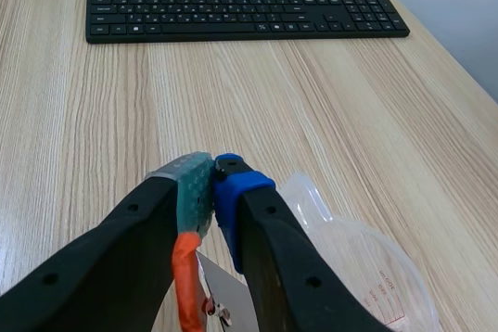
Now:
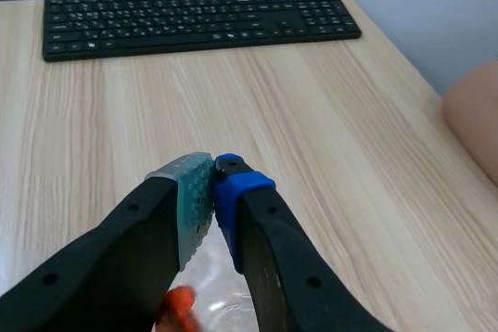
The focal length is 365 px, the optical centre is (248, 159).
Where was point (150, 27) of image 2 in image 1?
[195, 14]
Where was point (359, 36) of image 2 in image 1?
[407, 35]
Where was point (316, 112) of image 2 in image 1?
[366, 109]
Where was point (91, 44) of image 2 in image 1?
[135, 28]
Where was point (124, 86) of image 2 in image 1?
[169, 72]
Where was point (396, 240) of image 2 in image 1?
[456, 245]
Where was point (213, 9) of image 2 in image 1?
[258, 0]
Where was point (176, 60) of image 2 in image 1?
[221, 49]
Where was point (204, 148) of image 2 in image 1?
[253, 139]
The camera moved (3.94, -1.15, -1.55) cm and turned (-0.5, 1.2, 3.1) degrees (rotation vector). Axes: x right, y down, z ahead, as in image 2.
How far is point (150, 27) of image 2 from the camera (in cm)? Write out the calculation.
Match in image 1: (195, 14)
Lens distortion: small
Without the rotation = (195, 14) rotated by (0.5, -1.2, -3.1) degrees = (179, 13)
Disparity in x = 179 - 150 = 29 px
Pixels from centre = 179 - 248 = -69 px
Depth = (focal length × move right - pixels from centre × move ahead) / disparity = (365 × 3.94 - (-69) × (-1.55)) / 29 = (1438.1 - 106.95) / 29 = 1331.15 / 29 = 45.9 cm
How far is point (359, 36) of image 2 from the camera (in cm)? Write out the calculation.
Match in image 1: (407, 35)
Lens distortion: small
Without the rotation = (407, 35) rotated by (0.5, -1.2, -3.1) degrees = (392, 24)
Disparity in x = 392 - 359 = 33 px
Pixels from centre = 392 - 248 = 144 px
Depth = (focal length × move right - pixels from centre × move ahead) / disparity = (365 × 3.94 - 144 × (-1.55)) / 33 = (1438.1 - (-223.2)) / 33 = 1661.3 / 33 = 50.3 cm
